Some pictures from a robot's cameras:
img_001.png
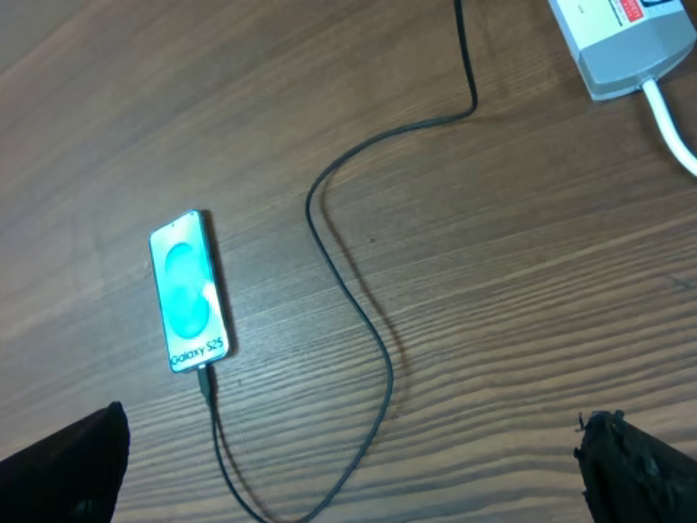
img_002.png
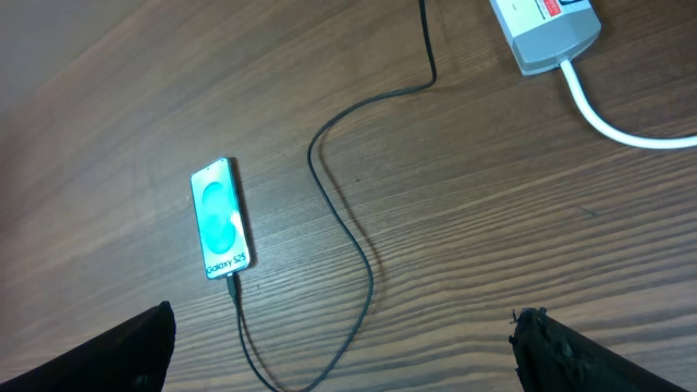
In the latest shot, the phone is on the left.
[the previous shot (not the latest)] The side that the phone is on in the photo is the left.
